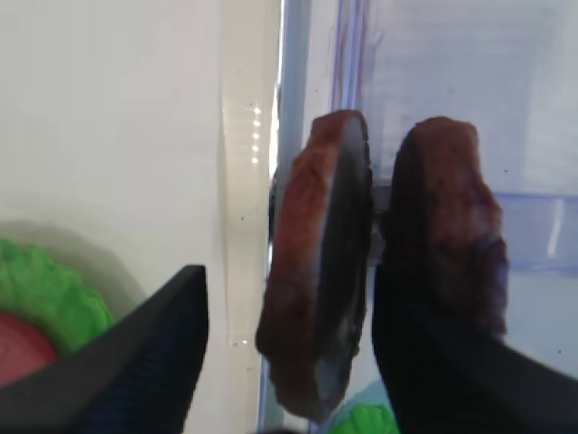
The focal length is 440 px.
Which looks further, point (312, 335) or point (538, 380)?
point (312, 335)

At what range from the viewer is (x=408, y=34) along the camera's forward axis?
0.578 feet

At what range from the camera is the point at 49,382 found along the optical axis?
0.066m

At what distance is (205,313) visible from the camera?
0.118 m

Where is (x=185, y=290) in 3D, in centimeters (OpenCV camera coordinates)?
(-2.4, 2.0, 10.0)

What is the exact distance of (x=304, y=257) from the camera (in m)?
0.099

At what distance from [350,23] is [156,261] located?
5.23 inches

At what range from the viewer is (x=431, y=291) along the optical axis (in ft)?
0.329

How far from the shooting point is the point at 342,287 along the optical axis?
122mm

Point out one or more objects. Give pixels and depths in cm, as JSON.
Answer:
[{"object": "tray-side patty", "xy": [316, 270], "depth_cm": 9.9}]

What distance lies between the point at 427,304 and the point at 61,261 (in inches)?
6.88

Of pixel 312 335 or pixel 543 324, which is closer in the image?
pixel 312 335

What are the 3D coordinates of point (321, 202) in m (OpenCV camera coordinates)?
(0.007, 0.000, 0.104)

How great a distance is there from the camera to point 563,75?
6.90 inches

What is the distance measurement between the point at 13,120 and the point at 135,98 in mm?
56

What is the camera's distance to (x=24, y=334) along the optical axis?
0.183 metres

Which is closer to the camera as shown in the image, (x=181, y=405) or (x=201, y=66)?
(x=181, y=405)

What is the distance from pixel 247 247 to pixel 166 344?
0.111 metres
